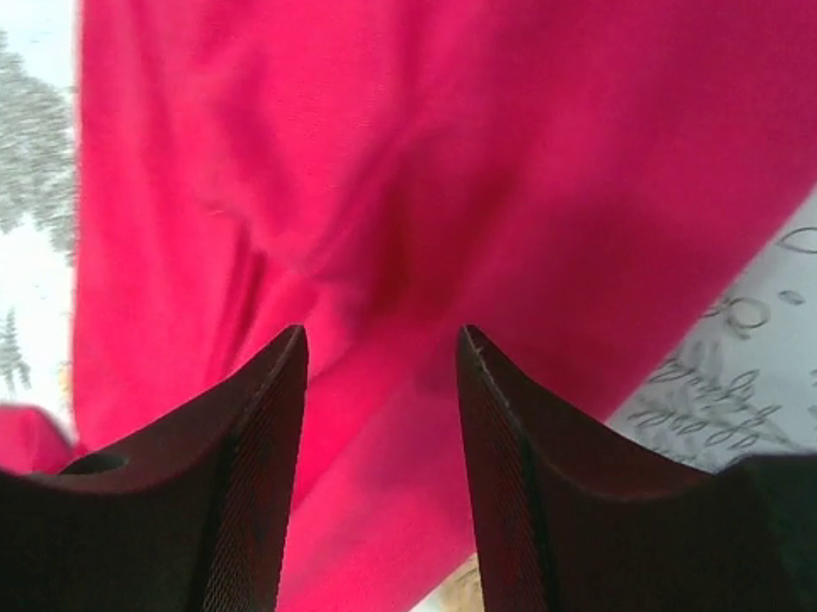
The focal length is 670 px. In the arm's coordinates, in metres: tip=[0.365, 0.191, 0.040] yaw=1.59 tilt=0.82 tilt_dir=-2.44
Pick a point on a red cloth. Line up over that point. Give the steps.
Red cloth: pixel (413, 89)
Spot straight below the gripper: (438, 306)
Error right in the picture ≈ -0.005 m
Error up in the picture ≈ 0.054 m
Picture right, in the arm's axes = (cos(yaw), sin(yaw)) = (cos(1.59), sin(1.59)) = (-0.019, 1.000)
Picture up, in the arm's axes = (-sin(yaw), cos(yaw)) = (-1.000, -0.019)
Move = error right * picture right + error up * picture up = -0.005 * (-0.019, 1.000) + 0.054 * (-1.000, -0.019) = (-0.054, -0.006) m
Target = tip + move = (0.365, 0.191) + (-0.054, -0.006) = (0.311, 0.185) m
Distance to move = sqrt((-0.054)^2 + (-0.006)^2) = 0.054 m
Lined up before moving (within 0.02 m)? 0.054 >= 0.02, so no
